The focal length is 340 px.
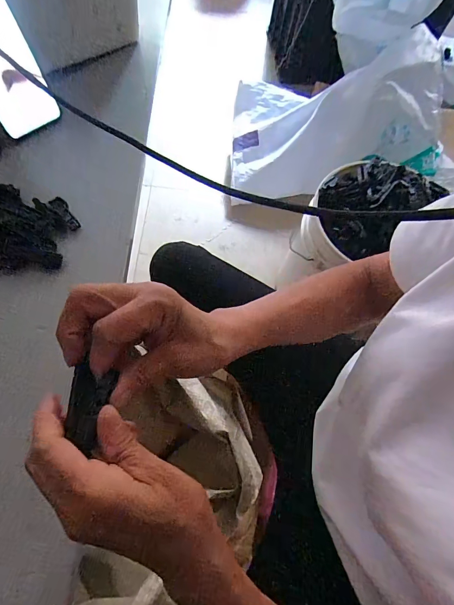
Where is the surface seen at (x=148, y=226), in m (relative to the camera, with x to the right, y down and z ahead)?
(-0.255, -0.239, 1.057)

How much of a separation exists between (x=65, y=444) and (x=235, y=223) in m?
0.947

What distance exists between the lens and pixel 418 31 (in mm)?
1038

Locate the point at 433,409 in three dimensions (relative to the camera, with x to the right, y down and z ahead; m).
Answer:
(0.137, 0.073, 0.235)

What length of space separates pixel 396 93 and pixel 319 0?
1.647ft

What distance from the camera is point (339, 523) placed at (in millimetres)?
346

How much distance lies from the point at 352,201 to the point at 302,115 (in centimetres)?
56.2

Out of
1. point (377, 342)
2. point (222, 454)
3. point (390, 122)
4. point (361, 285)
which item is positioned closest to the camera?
point (377, 342)

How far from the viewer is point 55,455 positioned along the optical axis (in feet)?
0.571

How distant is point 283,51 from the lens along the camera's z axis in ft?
4.400

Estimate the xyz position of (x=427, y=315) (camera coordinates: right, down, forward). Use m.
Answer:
(0.144, 0.010, 0.255)

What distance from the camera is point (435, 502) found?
21.2 centimetres

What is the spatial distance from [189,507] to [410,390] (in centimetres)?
17.2

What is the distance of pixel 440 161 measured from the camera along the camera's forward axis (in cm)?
118.8

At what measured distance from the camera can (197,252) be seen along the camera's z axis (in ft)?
1.809

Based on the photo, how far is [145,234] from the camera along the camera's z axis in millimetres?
1047

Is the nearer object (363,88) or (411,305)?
(411,305)

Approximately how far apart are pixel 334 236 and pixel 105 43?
503mm

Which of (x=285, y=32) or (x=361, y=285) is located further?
(x=285, y=32)

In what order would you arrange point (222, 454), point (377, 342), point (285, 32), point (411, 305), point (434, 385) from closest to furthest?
point (434, 385) → point (411, 305) → point (377, 342) → point (222, 454) → point (285, 32)

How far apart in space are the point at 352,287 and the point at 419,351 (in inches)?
4.32

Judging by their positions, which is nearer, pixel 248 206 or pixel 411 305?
pixel 411 305

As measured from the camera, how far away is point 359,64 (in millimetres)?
1251
